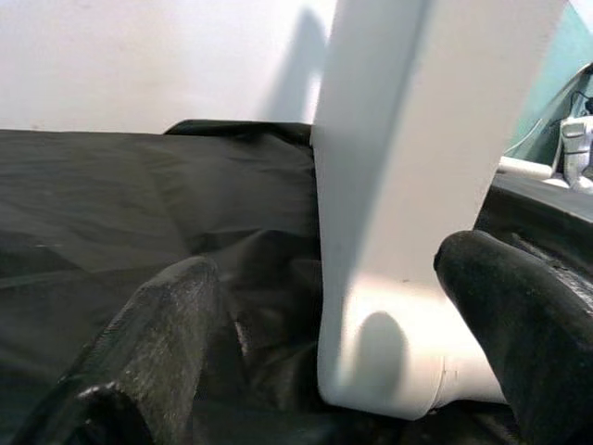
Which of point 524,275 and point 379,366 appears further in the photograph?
point 379,366

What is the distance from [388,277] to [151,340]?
0.091 m

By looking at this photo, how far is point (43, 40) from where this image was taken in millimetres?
446

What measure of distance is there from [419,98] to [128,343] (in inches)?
4.00

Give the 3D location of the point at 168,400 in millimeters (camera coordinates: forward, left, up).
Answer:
(67, 24, -32)

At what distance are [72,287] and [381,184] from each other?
0.477 feet

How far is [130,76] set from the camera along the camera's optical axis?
502 millimetres

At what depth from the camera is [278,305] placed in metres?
0.184

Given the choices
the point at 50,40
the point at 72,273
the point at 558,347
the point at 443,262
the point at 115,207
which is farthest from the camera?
the point at 50,40

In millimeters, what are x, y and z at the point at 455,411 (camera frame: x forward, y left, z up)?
(144, -59, -73)

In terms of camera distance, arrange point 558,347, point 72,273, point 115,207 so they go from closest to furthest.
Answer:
point 558,347, point 72,273, point 115,207

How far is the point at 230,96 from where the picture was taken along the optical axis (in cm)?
57.3

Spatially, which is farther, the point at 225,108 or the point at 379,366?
the point at 225,108

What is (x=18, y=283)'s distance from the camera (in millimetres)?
166

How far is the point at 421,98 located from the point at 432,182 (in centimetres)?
2.7

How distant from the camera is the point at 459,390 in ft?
0.446

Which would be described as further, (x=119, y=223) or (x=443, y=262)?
(x=119, y=223)

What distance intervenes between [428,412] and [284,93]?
0.556m

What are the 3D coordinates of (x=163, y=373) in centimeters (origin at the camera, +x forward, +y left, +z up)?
(6.6, 2.5, -2.7)

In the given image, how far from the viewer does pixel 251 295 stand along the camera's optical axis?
0.617 feet

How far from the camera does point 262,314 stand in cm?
17.7

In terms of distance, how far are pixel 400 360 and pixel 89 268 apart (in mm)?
154

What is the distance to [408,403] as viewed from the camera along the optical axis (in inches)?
5.22
